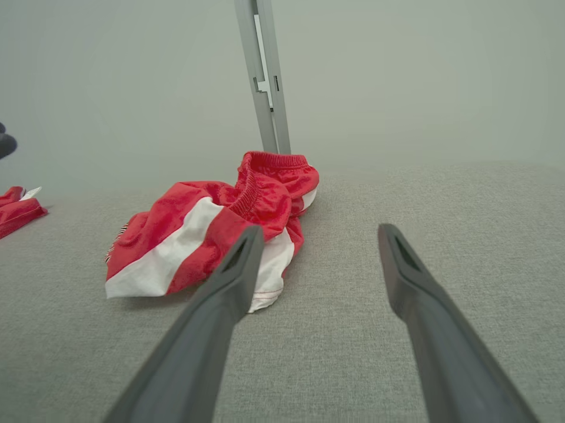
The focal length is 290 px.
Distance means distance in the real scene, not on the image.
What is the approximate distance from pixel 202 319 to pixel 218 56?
2.523 ft

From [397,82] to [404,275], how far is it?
71.3 cm

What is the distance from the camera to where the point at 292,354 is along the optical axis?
21.3 centimetres

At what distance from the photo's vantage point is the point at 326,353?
20.9cm

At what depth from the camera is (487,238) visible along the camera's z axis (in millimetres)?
280

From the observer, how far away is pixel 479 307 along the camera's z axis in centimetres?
21.6

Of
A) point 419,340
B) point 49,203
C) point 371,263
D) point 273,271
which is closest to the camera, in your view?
point 419,340

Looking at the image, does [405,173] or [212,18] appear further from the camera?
[212,18]

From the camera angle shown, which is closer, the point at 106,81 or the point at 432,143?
the point at 432,143

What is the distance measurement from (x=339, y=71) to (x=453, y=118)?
0.308 metres

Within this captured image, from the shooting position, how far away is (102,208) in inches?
18.68

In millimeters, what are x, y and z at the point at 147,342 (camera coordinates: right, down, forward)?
(-108, 106, 242)

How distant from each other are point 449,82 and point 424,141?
0.149m

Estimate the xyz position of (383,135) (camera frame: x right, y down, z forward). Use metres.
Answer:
(0.263, -0.197, 0.733)

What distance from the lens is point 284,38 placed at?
0.663m

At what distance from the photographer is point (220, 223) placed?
0.799 ft

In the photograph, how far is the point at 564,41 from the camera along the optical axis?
56.3 centimetres

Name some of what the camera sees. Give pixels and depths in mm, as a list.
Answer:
- garment (198,235): 254 mm
